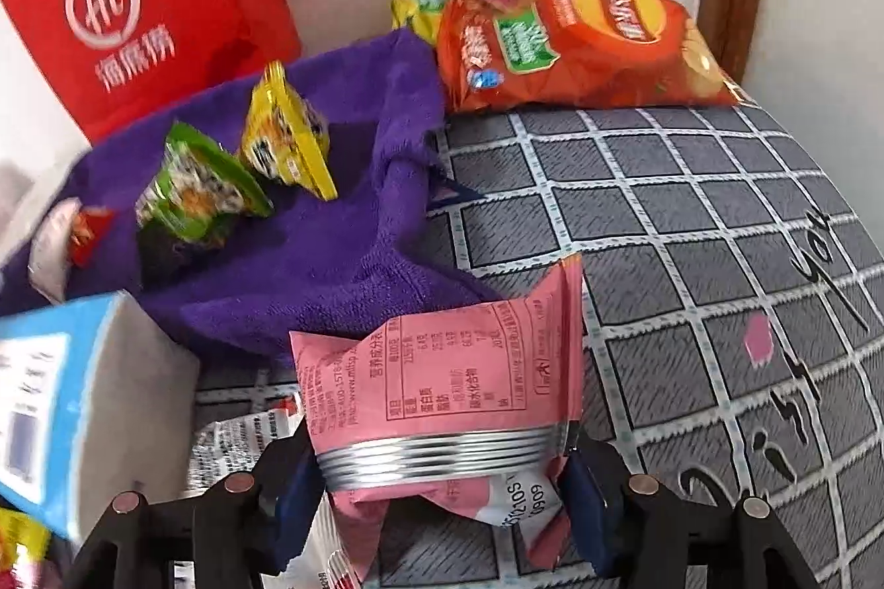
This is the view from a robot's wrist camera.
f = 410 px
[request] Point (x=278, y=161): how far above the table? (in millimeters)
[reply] 26 millimetres.
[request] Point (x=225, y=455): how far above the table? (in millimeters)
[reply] 20 millimetres.
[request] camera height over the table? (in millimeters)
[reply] 130 millimetres.
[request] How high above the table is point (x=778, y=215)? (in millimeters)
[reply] 0 millimetres.
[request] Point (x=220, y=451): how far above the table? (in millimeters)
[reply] 21 millimetres.
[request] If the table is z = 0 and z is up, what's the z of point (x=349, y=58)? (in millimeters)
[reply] 29 millimetres.
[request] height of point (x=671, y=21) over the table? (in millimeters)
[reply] 52 millimetres.
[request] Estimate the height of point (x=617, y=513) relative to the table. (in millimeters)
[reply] 46 millimetres.
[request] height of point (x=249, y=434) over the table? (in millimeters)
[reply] 20 millimetres.
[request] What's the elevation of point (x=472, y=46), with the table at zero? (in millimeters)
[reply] 39 millimetres.
